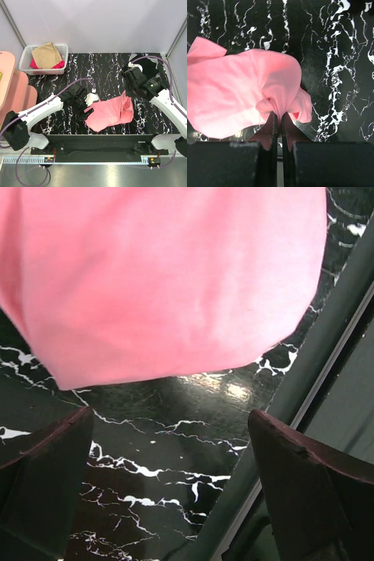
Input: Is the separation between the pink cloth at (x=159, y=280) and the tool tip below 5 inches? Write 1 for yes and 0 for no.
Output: 1
